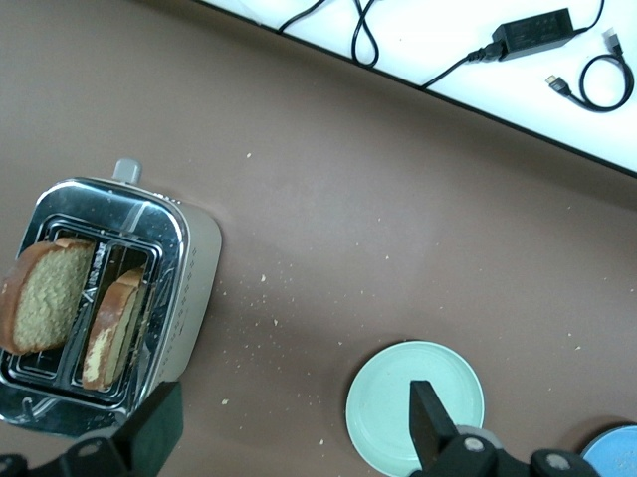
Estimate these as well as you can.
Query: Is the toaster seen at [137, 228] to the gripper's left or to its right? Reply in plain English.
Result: Left.
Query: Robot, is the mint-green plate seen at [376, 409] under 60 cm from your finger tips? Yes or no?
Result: yes
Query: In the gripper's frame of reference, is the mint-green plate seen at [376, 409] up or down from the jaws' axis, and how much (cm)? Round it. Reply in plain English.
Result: In the gripper frame, the vertical correction needed to align with the mint-green plate seen at [376, 409] is 21 cm down.
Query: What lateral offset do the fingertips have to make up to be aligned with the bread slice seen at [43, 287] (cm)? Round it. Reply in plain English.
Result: Roughly 24 cm to the left for the bread slice seen at [43, 287].
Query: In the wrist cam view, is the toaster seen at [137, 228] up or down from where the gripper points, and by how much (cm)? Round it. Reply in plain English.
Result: About 6 cm up.
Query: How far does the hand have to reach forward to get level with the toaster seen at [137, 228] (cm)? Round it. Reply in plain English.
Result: Looks like 21 cm.
